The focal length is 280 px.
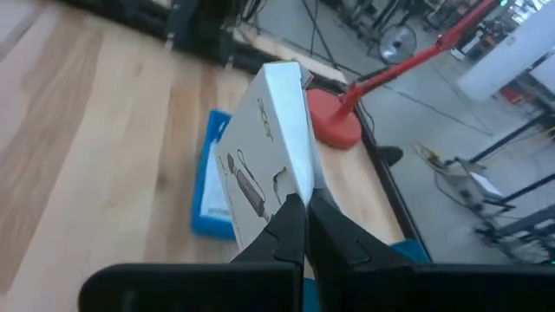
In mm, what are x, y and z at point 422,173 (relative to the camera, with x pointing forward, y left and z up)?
(2613, -1338, -151)

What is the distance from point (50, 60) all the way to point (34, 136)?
0.125 m

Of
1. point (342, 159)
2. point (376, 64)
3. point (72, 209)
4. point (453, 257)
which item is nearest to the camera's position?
point (72, 209)

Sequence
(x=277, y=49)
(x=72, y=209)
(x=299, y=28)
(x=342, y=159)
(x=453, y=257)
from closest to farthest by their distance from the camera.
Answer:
(x=72, y=209) < (x=342, y=159) < (x=277, y=49) < (x=453, y=257) < (x=299, y=28)

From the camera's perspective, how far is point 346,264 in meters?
0.061

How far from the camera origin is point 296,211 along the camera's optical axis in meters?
0.088

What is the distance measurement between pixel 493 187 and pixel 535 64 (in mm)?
1750

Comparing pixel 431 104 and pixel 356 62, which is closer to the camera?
pixel 356 62

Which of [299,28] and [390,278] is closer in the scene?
[390,278]

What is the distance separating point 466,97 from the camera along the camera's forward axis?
392.5 centimetres

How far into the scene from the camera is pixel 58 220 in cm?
24.8

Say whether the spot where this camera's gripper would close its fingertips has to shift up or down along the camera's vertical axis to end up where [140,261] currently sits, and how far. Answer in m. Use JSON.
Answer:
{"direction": "down", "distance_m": 0.079}

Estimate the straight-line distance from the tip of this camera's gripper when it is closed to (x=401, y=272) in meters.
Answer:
0.069

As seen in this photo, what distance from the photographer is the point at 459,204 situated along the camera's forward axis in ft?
8.560

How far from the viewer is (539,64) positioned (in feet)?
10.862

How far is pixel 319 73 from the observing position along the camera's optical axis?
697mm

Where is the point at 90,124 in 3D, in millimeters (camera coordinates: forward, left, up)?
(321, 216, 38)

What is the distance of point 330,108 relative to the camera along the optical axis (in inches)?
22.50

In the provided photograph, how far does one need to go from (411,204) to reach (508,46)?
2.900 meters

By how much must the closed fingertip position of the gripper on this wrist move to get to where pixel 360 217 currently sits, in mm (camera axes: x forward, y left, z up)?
(344, -120, -79)

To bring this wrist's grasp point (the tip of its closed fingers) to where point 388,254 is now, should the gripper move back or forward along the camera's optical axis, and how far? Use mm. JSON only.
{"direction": "back", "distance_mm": 46}

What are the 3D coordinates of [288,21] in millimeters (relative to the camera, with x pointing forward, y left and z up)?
(3110, -106, 1508)

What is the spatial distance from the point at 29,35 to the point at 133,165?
22.6cm

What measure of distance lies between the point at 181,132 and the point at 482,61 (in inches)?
180.75

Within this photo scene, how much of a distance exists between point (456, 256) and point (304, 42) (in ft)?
7.781

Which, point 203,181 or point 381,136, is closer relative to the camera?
point 203,181

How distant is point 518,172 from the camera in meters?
2.828
